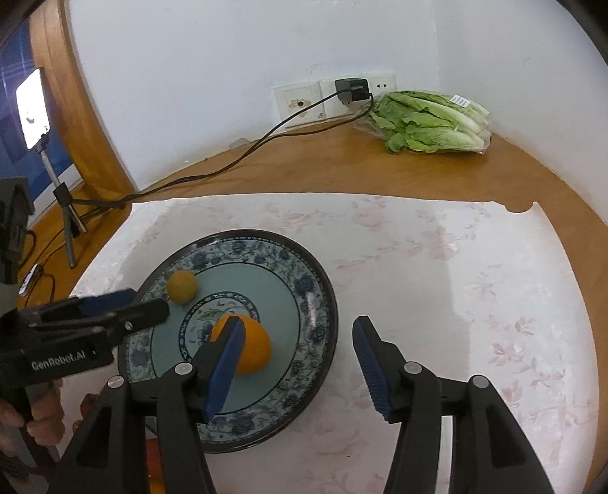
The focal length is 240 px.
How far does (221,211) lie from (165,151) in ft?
0.849

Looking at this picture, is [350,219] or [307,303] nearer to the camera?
[307,303]

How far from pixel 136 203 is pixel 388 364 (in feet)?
1.449

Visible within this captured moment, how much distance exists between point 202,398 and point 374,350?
0.065 meters

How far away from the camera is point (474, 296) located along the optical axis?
0.463ft

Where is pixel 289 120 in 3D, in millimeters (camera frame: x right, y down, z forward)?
(-28, -249, 432)

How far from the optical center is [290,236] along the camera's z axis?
0.219 m

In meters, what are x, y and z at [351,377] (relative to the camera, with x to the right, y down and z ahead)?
(0.028, 0.077, 0.127)

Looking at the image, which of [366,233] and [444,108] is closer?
[366,233]

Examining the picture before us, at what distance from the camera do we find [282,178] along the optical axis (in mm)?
310

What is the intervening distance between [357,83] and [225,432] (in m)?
0.490

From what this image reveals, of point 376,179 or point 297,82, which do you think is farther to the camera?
point 297,82

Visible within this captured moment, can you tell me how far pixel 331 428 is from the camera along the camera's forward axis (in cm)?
10.7

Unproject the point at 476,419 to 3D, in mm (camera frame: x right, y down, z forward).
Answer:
(51, 49, 44)

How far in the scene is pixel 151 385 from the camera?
0.060 metres

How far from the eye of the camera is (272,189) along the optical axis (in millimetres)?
294

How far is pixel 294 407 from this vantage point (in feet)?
0.342

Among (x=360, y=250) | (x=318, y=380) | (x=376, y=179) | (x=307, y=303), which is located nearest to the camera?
(x=318, y=380)

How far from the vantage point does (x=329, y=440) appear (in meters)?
0.103

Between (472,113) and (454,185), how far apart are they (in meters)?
0.173

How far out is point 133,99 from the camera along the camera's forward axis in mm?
298

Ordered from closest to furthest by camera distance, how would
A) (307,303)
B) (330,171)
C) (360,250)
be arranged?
1. (307,303)
2. (360,250)
3. (330,171)

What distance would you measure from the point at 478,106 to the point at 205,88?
19.02 inches
